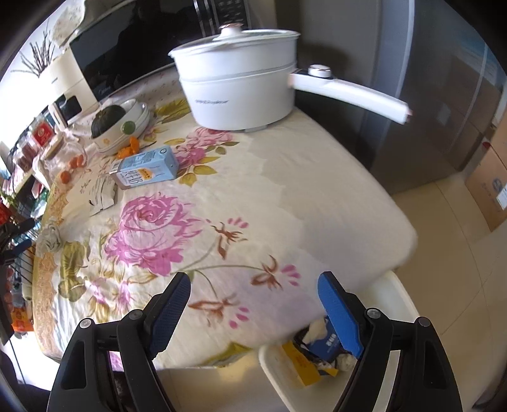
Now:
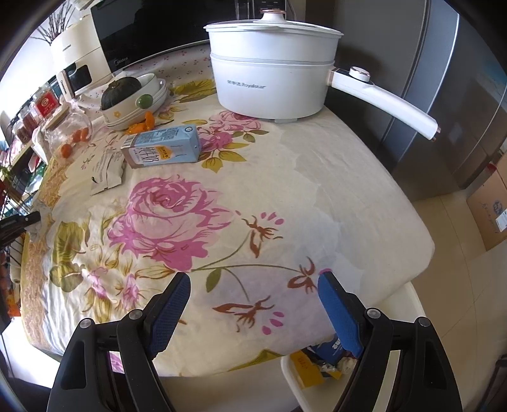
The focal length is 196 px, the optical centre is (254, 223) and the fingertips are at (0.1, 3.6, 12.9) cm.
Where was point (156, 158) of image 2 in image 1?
[140, 179]
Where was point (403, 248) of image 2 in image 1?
[376, 239]
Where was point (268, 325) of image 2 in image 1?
[234, 320]
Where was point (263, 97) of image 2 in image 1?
[230, 111]
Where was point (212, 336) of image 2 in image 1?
[187, 330]
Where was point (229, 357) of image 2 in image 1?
[202, 349]
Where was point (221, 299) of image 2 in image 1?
[193, 297]
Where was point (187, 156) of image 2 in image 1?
[165, 174]
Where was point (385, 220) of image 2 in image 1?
[354, 213]
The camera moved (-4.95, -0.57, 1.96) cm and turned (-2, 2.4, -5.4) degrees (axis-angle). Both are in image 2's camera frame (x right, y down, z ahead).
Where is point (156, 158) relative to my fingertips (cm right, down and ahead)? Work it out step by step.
Same point in image 1: (140, 179)
Lens distortion: too large to triangulate
Estimated depth ≈ 25.1 cm
Right of the camera ≈ -14.5 cm
Down from the camera ≈ -9.6 cm
From the fingertips = (right, down, depth) − fingertips = (-14.5, -9.6, 25.1) − (0.1, 3.6, 12.9) = (-14.6, -13.2, 12.2) cm
Is that point where the fingertips would close? no
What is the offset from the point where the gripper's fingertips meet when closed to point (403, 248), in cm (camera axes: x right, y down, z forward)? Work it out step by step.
Same point in image 1: (376, 239)
Lens distortion: too large to triangulate
Estimated depth ≈ 19.3 cm
Right of the camera ≈ 18.8 cm
Down from the camera ≈ 3.3 cm
From the fingertips = (right, down, depth) − fingertips = (18.8, 3.3, 19.3) − (0.1, 3.6, 12.9) = (18.7, -0.3, 6.4) cm
Is that point where the fingertips would close? no
